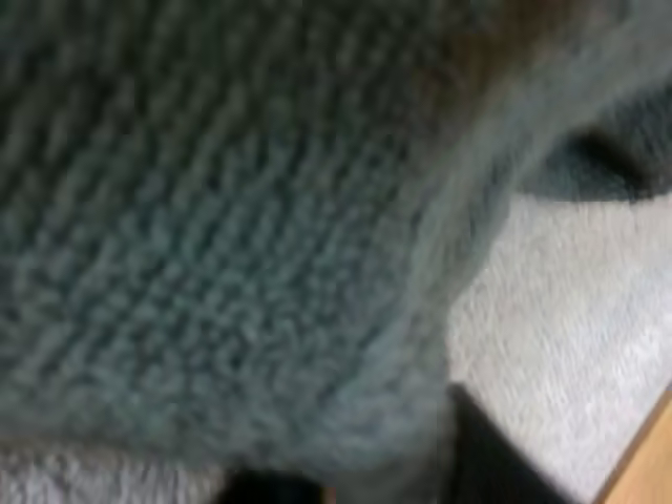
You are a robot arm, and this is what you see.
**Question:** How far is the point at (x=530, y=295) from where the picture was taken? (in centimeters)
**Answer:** 16 centimeters

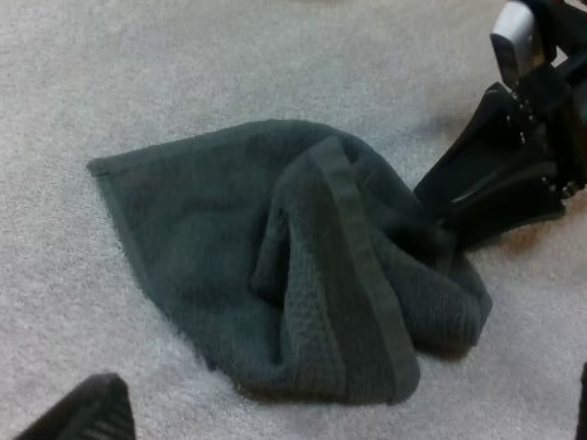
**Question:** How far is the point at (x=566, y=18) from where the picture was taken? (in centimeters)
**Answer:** 44 centimeters

